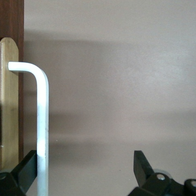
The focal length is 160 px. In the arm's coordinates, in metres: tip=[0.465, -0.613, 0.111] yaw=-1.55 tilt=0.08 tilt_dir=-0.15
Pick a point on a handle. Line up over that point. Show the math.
Handle: at (41, 122)
Going straight down, the gripper lands at: (90, 133)
Offset right in the image ≈ -0.036 m
Offset up in the image ≈ 0.044 m
Image right, in the arm's axes = (cos(yaw), sin(yaw)) = (cos(-1.55), sin(-1.55)) = (0.021, -1.000)
Image up, in the arm's axes = (-sin(yaw), cos(yaw)) = (1.000, 0.021)
Move = offset right × image right + offset up × image up = -0.036 × (0.021, -1.000) + 0.044 × (1.000, 0.021) = (0.043, 0.037) m
Goal = tip + move = (0.465, -0.613) + (0.043, 0.037) = (0.508, -0.576) m
Distance to move = √(0.043² + 0.037²) = 0.057 m
Already lined up (within 0.02 m)? 0.057 ≥ 0.02, so no
